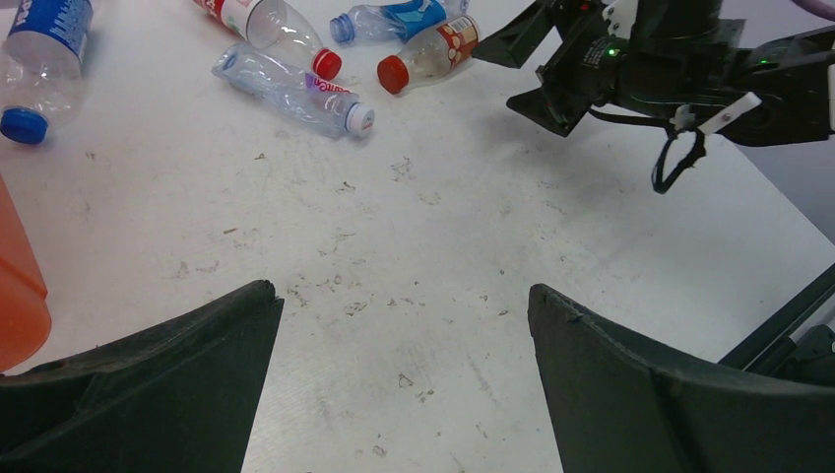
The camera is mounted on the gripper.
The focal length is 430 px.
Would it be wrong to deny that the red cap located at (392, 73) is to the left of the blue cap located at (25, 123), from the camera's perspective?
Answer:
no
To approach the red cap located at (392, 73) from the side away from the blue cap located at (25, 123), do I come in from the left or right, in the camera view?
Answer:
right
Imagine wiping the image blank with a sideways stroke beginning at the right border. Does the orange bin located at (25, 314) vanish ahead of the centre point?
Answer:
no
